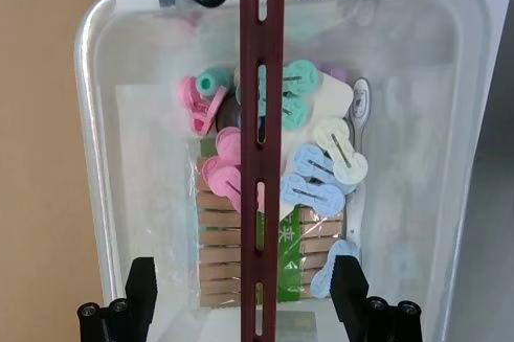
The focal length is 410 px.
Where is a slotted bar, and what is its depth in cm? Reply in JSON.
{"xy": [261, 36], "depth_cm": 16.2}
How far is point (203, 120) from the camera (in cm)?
32.8
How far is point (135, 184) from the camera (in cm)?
35.2
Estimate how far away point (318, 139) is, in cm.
30.6
